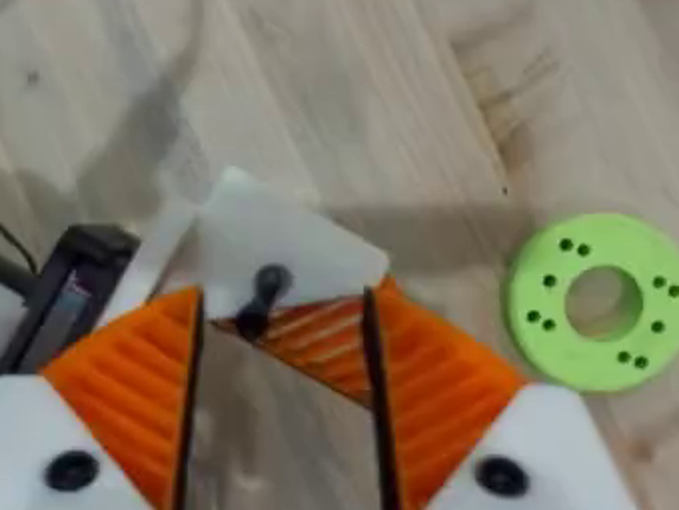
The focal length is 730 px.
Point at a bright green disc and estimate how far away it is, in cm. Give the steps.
Location: (602, 363)
Edge pixels: (600, 215), (600, 391)
Size in the image = 391 − 215 = 176 px
Physical size ≈ 8.6 cm
Depth = focal length × physical size / size in the image = 730 × 8.6 / 176 = 35.7 cm
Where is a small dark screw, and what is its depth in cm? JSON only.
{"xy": [74, 467], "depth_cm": 12.3}
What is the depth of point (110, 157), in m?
0.376
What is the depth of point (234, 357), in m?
0.382
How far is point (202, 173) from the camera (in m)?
0.375
